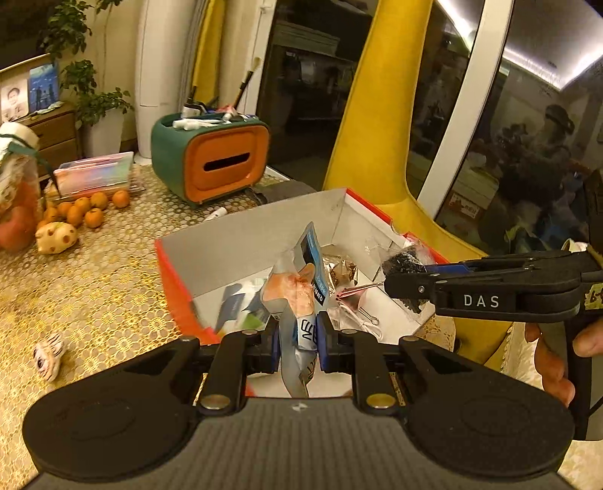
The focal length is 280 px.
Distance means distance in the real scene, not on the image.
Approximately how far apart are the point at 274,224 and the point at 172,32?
4.844 feet

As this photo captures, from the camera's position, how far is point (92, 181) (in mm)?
419

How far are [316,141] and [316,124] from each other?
0.146 m

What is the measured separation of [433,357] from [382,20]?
1.960 feet

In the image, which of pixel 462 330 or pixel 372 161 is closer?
pixel 372 161

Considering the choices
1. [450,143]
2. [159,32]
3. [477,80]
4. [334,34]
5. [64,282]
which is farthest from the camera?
[334,34]

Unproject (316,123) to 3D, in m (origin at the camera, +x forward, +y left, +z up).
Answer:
(2.135, -0.145, 1.043)

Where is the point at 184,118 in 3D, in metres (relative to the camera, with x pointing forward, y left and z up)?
(0.422, 0.197, 0.228)

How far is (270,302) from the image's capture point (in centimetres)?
13.9

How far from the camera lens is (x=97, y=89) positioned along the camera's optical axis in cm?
113.5

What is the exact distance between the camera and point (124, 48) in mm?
1094

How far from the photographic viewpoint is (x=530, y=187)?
3.443ft

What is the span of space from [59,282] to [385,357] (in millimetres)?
434

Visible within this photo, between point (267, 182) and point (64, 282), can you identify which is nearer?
point (64, 282)

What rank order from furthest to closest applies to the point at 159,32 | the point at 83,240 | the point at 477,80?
the point at 159,32, the point at 477,80, the point at 83,240

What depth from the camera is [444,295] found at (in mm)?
131

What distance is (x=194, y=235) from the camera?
0.284 meters

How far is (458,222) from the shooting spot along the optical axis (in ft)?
5.567

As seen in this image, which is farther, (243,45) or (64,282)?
(243,45)

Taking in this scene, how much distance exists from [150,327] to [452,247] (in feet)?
2.202

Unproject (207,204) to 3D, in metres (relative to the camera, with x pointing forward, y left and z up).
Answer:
(0.508, 0.172, 0.088)

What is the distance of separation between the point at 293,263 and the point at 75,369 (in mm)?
287

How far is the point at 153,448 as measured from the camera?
0.039 meters
